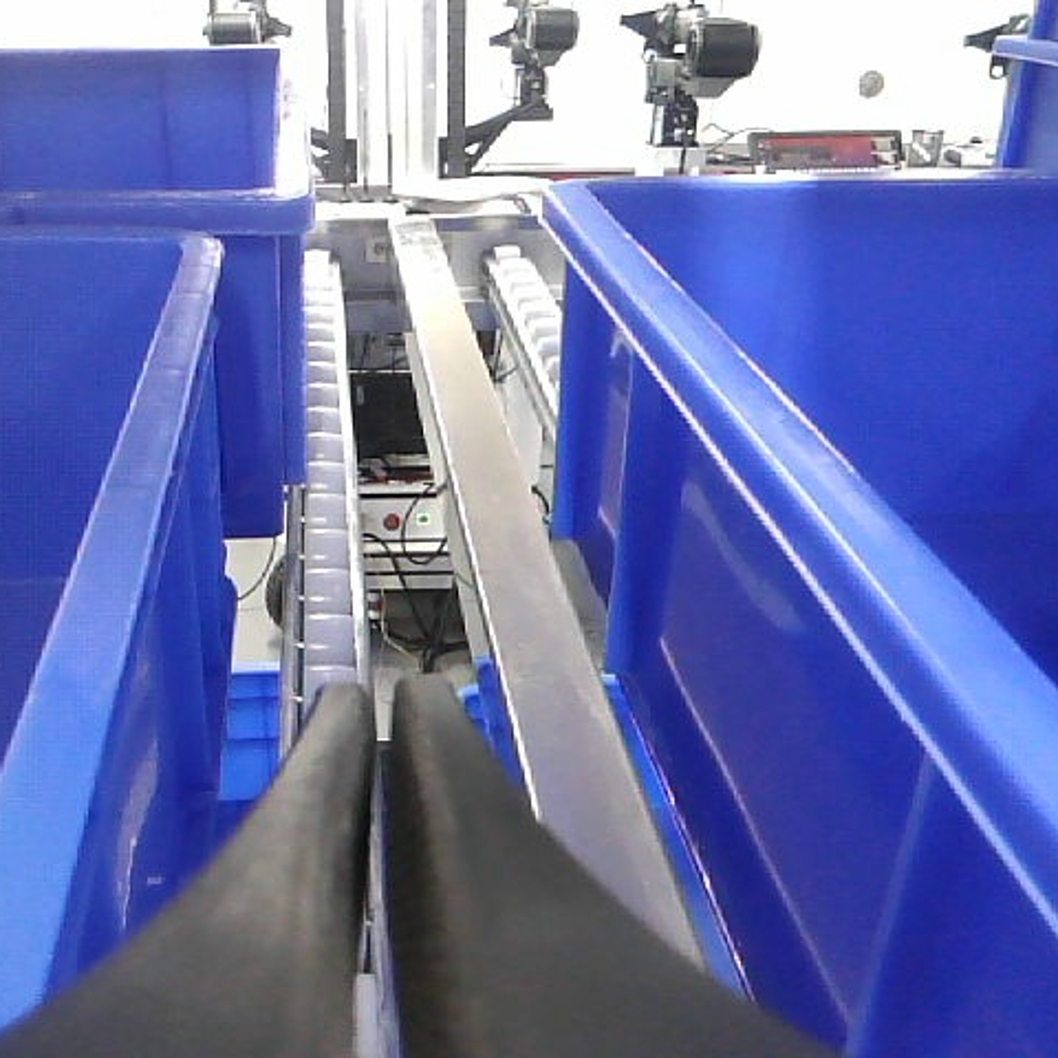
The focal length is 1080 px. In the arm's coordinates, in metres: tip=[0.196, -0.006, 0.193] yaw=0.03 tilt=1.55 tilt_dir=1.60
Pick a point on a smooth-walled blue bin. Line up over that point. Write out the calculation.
Smooth-walled blue bin: at (836, 505)
Spot straight below the gripper: (390, 992)
Error right in the picture ≈ 0.091 m
Error up in the picture ≈ 0.100 m
Picture right, in the arm's axes = (cos(yaw), sin(yaw)) = (cos(0.03), sin(0.03)) = (1.000, 0.030)
Picture up, in the arm's axes = (-sin(yaw), cos(yaw)) = (-0.030, 1.000)
Move = error right × picture right + error up × picture up = 0.091 × (1.000, 0.030) + 0.100 × (-0.030, 1.000) = (0.088, 0.103) m
New position = tip + move = (0.196, -0.006) + (0.088, 0.103) = (0.284, 0.097) m
Distance to move = √(0.088² + 0.103²) = 0.135 m
Lined up before moving (within 0.02 m)? 0.135 ≥ 0.02, so no
